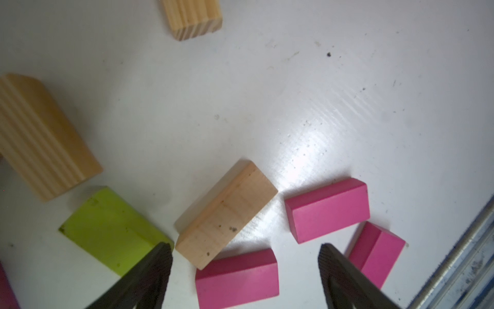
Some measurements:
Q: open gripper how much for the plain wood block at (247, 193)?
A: roughly 2.7cm
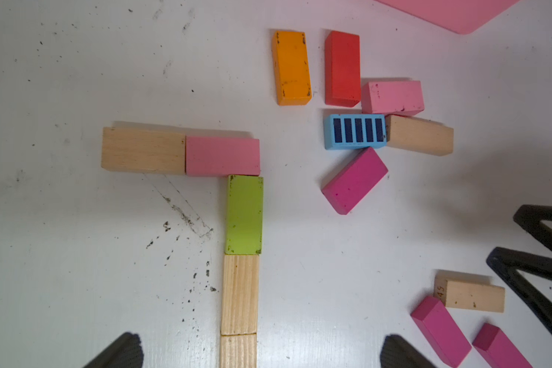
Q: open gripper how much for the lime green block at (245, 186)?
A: roughly 2.9cm
